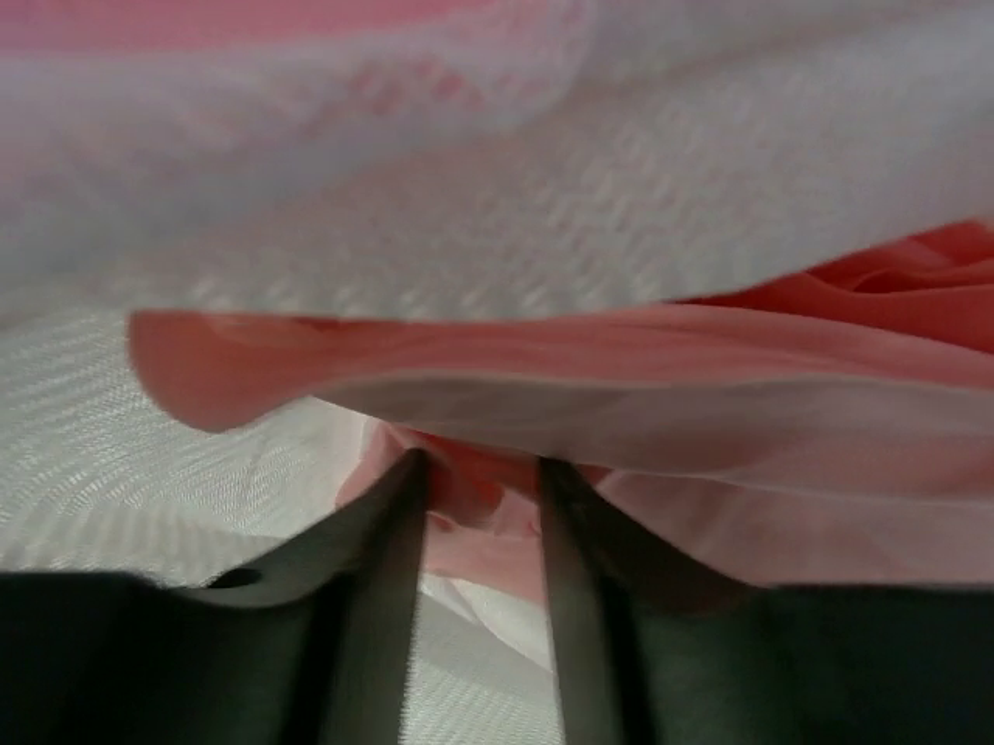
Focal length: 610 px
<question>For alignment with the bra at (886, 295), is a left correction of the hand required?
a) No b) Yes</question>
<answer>a</answer>
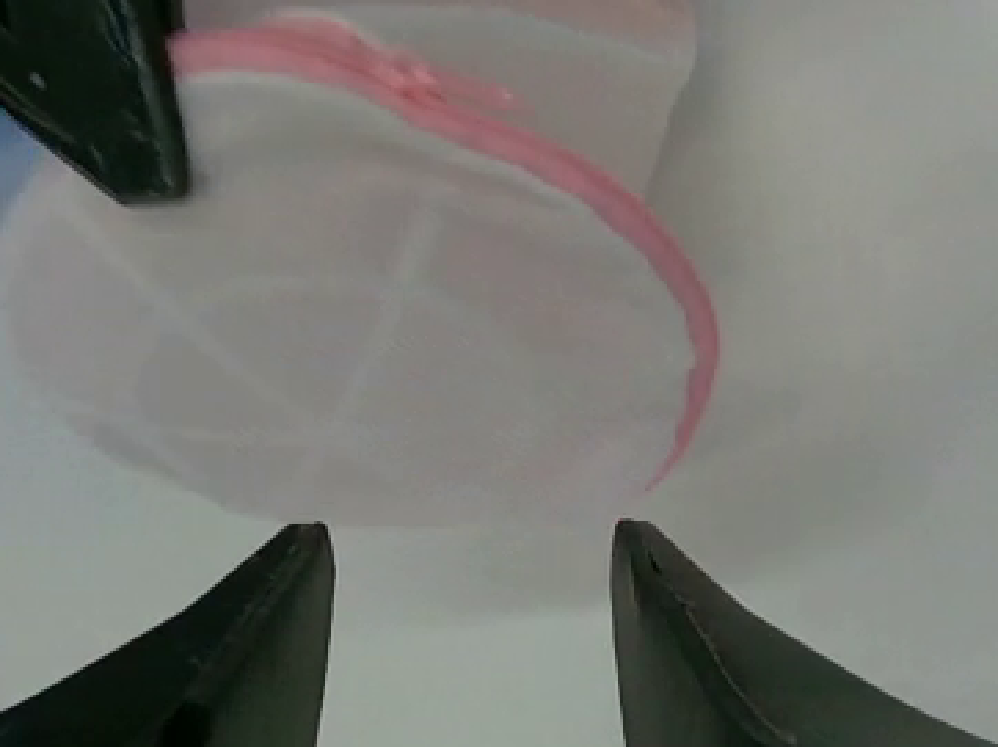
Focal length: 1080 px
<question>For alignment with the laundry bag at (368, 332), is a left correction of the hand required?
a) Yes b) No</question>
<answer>a</answer>
